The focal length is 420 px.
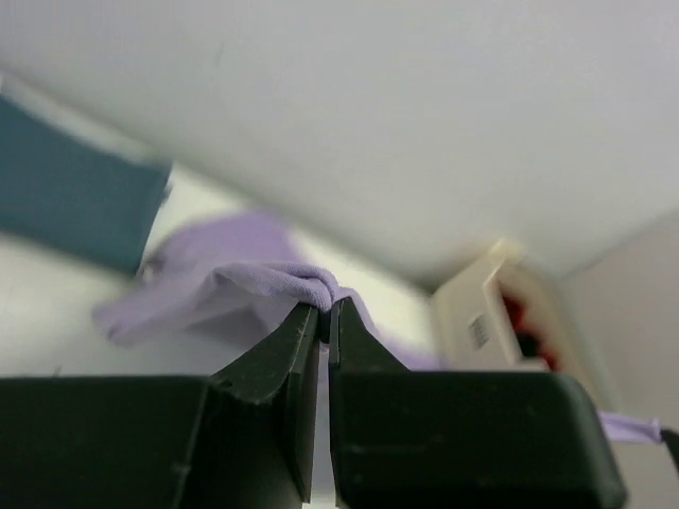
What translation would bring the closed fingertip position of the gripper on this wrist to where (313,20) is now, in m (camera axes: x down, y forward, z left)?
(-0.335, 0.417, 0.030)

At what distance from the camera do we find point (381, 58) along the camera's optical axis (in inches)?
23.79

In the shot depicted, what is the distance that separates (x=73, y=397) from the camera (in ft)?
0.110

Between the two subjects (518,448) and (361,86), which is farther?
(361,86)

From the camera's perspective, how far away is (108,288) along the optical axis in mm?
521

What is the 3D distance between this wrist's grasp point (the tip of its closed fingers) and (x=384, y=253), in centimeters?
76.5

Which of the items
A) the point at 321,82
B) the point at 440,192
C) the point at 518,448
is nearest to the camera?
the point at 518,448

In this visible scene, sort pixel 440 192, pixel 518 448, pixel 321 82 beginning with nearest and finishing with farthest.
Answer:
pixel 518 448, pixel 321 82, pixel 440 192

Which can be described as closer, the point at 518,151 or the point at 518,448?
the point at 518,448

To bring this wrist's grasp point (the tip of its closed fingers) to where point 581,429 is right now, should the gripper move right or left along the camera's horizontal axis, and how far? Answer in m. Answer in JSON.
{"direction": "right", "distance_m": 0.024}

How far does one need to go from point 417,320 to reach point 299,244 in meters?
0.310

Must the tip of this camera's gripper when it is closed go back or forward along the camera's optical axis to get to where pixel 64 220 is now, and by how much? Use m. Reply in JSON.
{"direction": "forward", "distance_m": 0.365}

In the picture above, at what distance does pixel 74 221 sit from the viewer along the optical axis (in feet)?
1.714

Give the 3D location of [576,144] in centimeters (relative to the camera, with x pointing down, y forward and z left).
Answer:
(-18.8, 71.1, -40.9)

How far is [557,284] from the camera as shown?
996mm

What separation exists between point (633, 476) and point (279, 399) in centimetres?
93.2

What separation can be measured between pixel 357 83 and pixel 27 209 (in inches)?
18.54

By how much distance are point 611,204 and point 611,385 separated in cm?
36.2

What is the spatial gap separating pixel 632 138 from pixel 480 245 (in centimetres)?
33.0

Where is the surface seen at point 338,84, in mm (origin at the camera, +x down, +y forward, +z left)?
(-258, 632, 1)

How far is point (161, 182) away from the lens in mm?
648

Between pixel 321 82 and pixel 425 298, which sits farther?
pixel 425 298

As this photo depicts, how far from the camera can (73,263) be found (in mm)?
513

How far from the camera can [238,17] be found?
1.843ft

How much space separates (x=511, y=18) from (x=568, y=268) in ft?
2.004

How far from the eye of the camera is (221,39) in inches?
22.94

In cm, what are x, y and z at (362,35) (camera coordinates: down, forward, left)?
(-30.6, 58.0, -3.2)
